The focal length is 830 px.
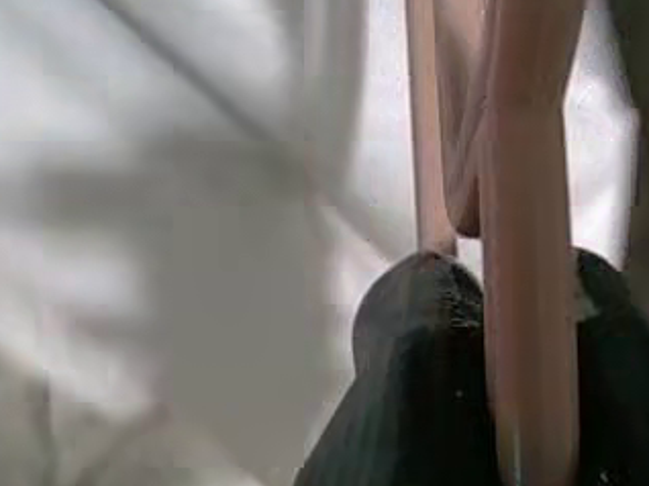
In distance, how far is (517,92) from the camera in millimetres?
61

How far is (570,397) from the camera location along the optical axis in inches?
2.41

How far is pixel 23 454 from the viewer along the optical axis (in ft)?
2.598

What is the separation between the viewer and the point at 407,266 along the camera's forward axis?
3.43 inches

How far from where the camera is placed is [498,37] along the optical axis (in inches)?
2.35
